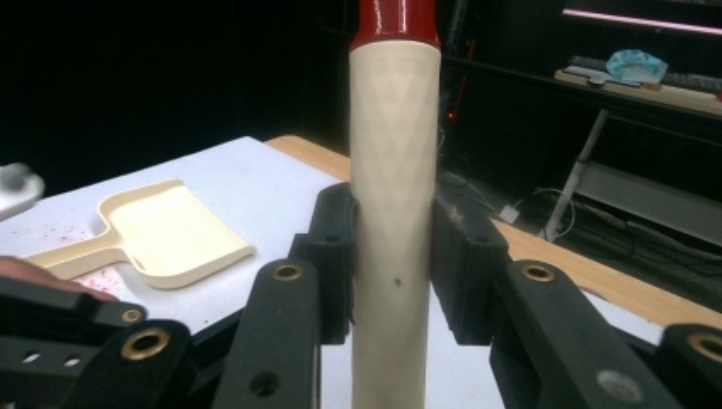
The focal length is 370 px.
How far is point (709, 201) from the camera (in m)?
1.32
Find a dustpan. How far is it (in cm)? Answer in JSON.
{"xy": [164, 234], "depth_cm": 39.1}
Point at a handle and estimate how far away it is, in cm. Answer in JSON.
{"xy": [75, 259], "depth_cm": 32.4}
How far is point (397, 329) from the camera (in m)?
0.10
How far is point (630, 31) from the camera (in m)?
1.35
